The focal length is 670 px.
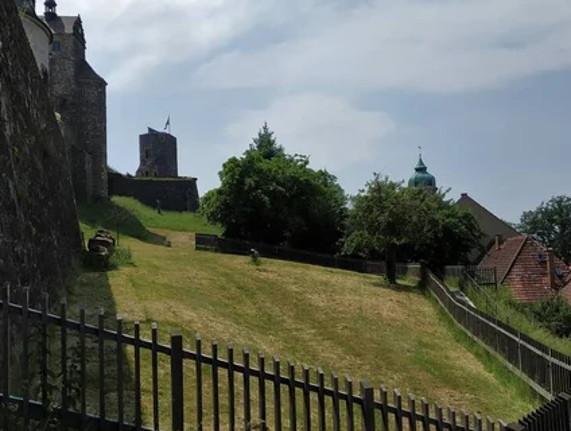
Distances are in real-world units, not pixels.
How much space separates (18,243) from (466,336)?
40.7 ft

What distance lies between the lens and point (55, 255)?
12943mm

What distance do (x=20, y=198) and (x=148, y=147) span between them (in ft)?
212

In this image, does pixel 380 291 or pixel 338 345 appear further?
pixel 380 291

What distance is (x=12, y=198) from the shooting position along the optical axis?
935 centimetres

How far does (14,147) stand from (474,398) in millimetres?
8708

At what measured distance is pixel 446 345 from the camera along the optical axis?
1706 centimetres

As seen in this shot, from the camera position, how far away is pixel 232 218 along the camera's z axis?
40.0 m

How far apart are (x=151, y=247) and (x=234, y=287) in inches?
467

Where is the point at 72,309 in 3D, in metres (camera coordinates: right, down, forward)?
(-3.74, 1.64, 11.83)

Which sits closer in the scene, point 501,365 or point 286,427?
point 286,427

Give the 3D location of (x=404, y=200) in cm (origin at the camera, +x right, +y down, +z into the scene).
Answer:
(526, -68, 2922)

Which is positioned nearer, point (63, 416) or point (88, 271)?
point (63, 416)

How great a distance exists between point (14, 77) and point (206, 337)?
557 centimetres

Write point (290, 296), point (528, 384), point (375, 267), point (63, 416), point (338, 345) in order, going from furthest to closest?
1. point (375, 267)
2. point (290, 296)
3. point (338, 345)
4. point (528, 384)
5. point (63, 416)

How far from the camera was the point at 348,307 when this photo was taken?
67.8 ft

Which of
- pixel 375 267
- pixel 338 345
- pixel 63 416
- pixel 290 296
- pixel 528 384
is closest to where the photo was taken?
pixel 63 416

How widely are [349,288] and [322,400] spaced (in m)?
19.2

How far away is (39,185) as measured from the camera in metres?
12.4

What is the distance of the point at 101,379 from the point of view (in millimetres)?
5283

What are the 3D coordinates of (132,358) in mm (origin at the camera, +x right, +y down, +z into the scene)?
(-2013, 1892, 8877)

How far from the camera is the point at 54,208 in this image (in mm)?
14157

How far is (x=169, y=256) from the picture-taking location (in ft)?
83.8
